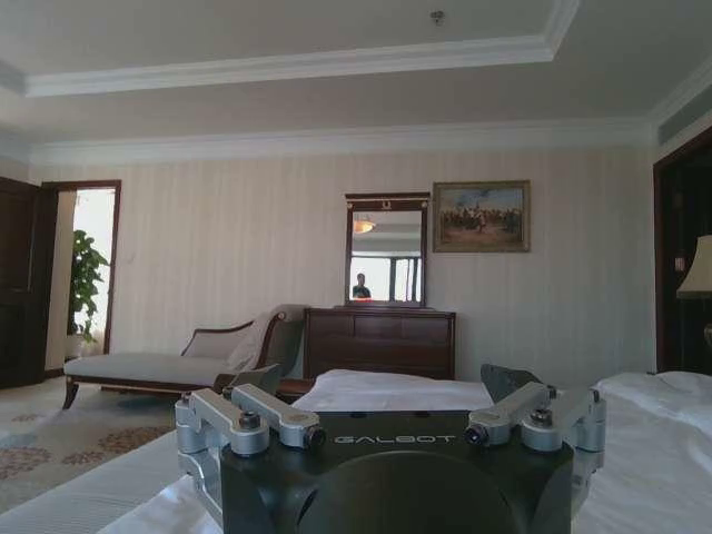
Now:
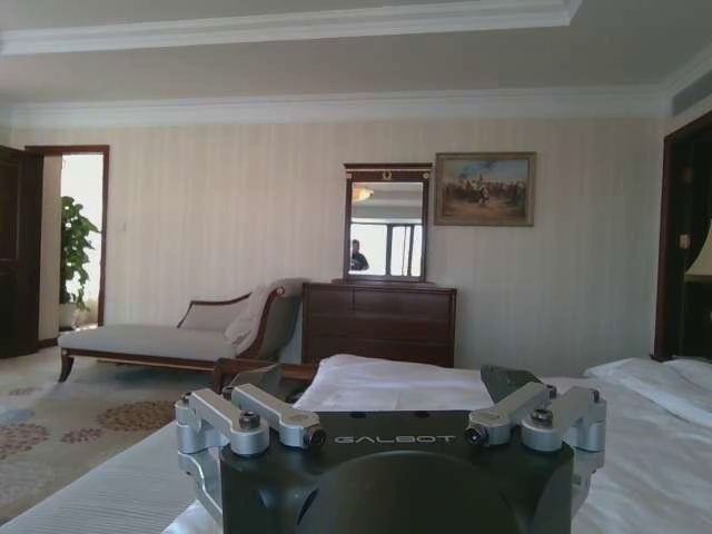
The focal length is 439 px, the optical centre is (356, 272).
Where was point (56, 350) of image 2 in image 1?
[61, 380]
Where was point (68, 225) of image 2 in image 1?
[79, 258]
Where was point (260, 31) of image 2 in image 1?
[265, 71]
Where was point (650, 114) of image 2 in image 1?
[638, 143]
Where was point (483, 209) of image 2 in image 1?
[480, 236]
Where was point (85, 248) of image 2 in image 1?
[94, 280]
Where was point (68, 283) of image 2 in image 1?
[76, 314]
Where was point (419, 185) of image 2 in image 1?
[418, 214]
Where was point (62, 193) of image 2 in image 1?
[75, 226]
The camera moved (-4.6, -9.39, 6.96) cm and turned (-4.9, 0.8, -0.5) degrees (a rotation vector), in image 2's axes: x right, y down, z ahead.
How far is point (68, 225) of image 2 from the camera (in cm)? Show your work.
In image 1: (79, 258)
Lens distortion: small
With the camera's turn undone = (79, 258) rotated by (4.9, -0.8, 0.5) degrees = (69, 217)
Parallax in y = 217 − 225 = -8 px, too small to triangulate
Depth ≈ 448.1 cm
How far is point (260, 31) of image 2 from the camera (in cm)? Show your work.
In image 1: (265, 71)
Lens distortion: small
With the camera's turn undone = (265, 71) rotated by (4.9, -0.8, 0.5) degrees = (256, 22)
Parallax in y = 22 − 31 = -9 px, too small to triangulate
Depth ≈ 282.3 cm
